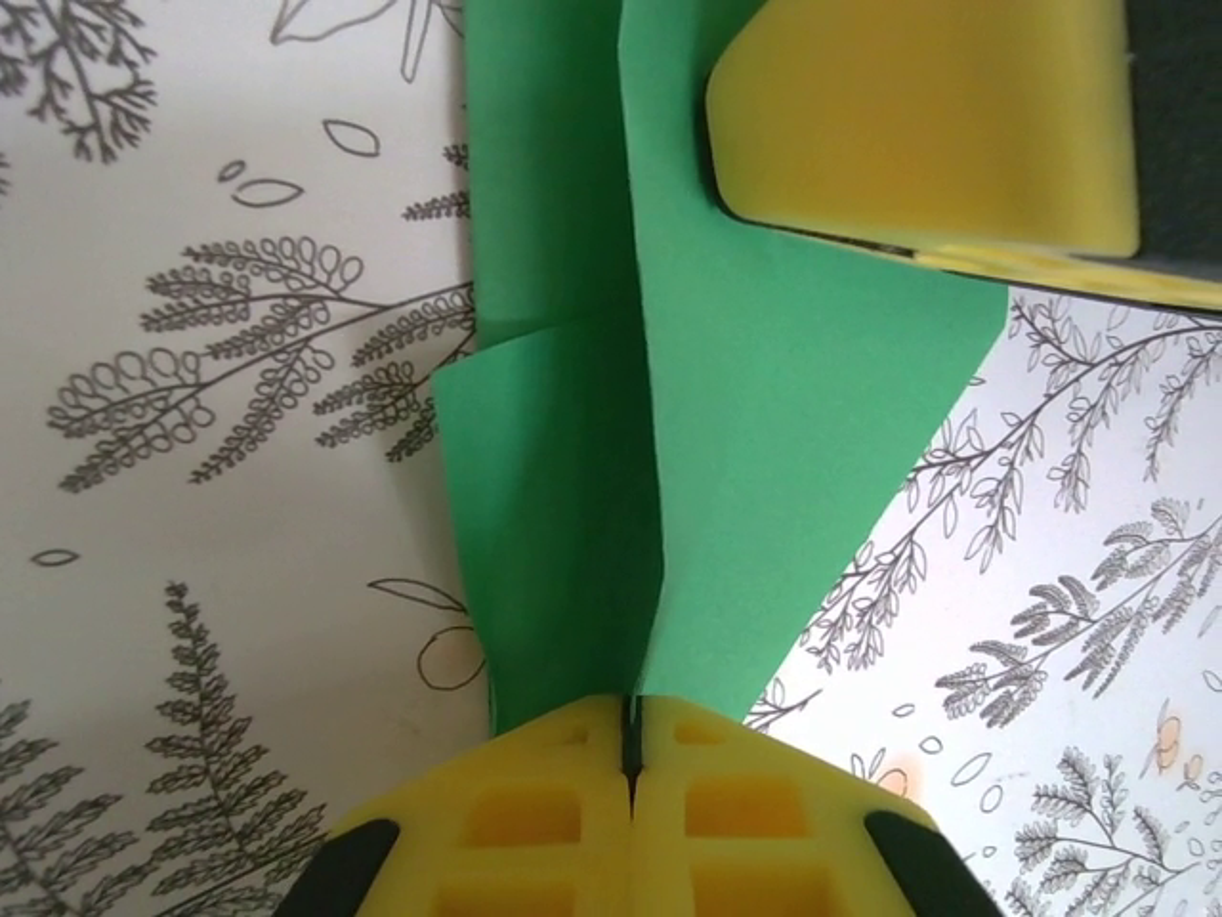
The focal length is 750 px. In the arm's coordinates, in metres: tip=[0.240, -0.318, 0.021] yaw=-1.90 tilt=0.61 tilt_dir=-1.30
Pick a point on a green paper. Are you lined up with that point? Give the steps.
Green paper: at (808, 362)
Going straight down, the gripper lands at: (604, 710)
Error right in the picture ≈ 0.027 m
Error up in the picture ≈ 0.046 m
Picture right, in the arm's axes = (cos(yaw), sin(yaw)) = (cos(-1.90), sin(-1.90)) = (-0.323, -0.946)
Picture up, in the arm's axes = (-sin(yaw), cos(yaw)) = (0.946, -0.323)
Move = error right × picture right + error up × picture up = 0.027 × (-0.323, -0.946) + 0.046 × (0.946, -0.323) = (0.035, -0.040) m
Target = tip + move = (0.240, -0.318) + (0.035, -0.040) = (0.275, -0.358) m
Distance to move = √(0.035² + (-0.040)²) = 0.053 m
Lined up (within 0.02 m)? 0.053 ≥ 0.02, so no
